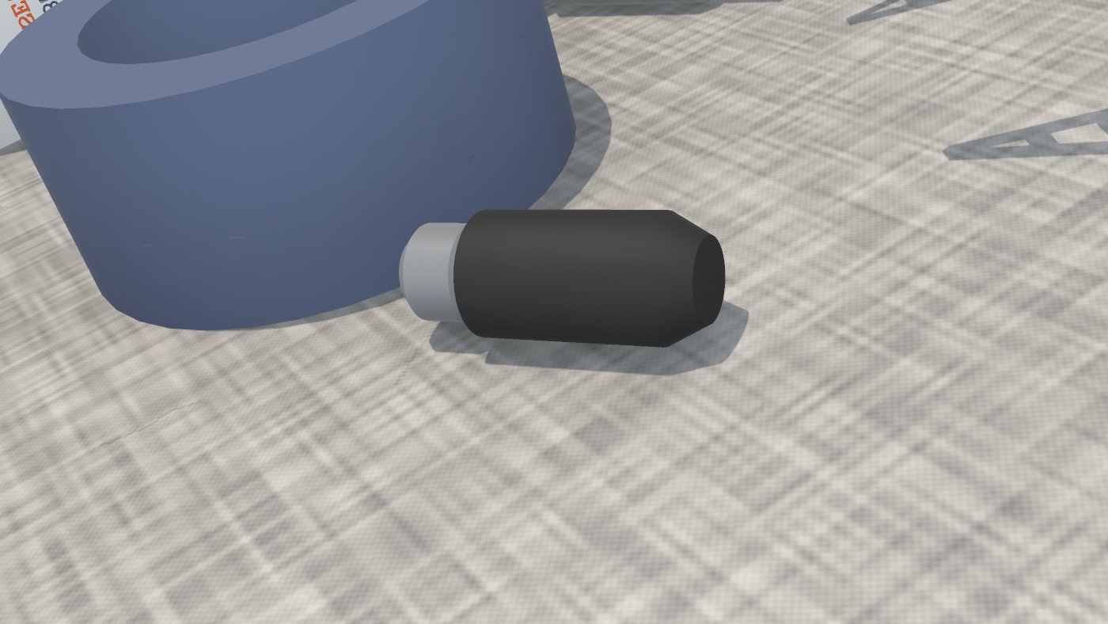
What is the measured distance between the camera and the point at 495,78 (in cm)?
24.9

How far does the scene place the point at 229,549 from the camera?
0.198 metres

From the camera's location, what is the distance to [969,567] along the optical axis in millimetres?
160

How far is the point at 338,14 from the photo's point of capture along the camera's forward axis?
0.784ft

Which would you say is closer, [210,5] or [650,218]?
[650,218]

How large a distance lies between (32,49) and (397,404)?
117 mm

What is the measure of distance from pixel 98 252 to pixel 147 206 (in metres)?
0.025

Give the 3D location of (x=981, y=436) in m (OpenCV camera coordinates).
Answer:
(0.057, 0.017, 0.178)

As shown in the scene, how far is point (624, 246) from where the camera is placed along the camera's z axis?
20.2 cm

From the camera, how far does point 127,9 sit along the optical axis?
29.0 centimetres

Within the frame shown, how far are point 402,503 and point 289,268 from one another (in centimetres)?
6.5

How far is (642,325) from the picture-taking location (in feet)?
0.664

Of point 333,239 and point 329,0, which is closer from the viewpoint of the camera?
point 333,239

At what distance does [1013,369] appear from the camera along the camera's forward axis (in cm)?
18.8

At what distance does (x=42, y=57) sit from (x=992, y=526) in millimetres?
200

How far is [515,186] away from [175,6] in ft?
0.324

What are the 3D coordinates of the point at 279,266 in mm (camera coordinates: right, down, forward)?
(-50, -8, 243)

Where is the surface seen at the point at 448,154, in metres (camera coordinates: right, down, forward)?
(-0.020, -0.029, 0.245)

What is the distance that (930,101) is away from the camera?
0.850ft

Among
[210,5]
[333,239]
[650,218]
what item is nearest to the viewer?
[650,218]

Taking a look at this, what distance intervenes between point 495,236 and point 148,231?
7.2 cm

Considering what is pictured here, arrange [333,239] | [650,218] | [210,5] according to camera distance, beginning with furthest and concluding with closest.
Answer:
[210,5] → [333,239] → [650,218]
